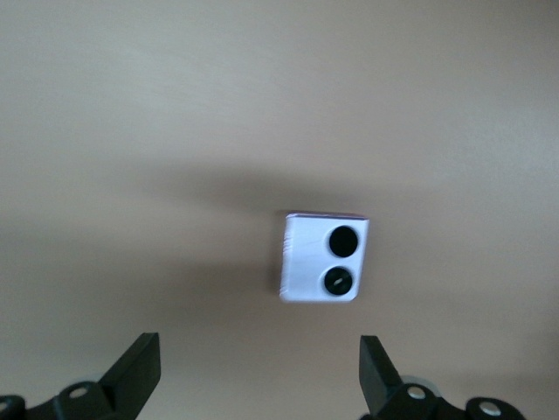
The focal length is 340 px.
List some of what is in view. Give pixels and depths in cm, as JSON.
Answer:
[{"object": "phone", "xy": [323, 259], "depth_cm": 33.1}]

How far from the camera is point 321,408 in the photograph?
387mm

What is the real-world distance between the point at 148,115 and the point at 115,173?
0.192 feet

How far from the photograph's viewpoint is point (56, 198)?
0.290m

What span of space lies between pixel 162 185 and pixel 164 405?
0.237 metres

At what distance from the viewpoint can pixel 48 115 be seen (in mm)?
272

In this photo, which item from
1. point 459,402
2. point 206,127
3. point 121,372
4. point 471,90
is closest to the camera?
point 121,372

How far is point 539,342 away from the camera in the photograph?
406 millimetres

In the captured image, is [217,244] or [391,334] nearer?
[217,244]

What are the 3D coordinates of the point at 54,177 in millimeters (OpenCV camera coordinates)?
(-194, -31, 285)

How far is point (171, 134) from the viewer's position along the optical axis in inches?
11.39

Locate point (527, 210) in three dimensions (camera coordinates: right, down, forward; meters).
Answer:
(0.260, -0.004, 0.357)

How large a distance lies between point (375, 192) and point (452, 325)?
0.189m

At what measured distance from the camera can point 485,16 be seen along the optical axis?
29.8 cm

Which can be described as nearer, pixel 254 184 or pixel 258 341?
pixel 254 184

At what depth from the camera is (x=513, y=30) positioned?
0.304 meters

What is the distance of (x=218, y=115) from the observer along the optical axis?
0.953ft

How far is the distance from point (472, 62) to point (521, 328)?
30.8 cm
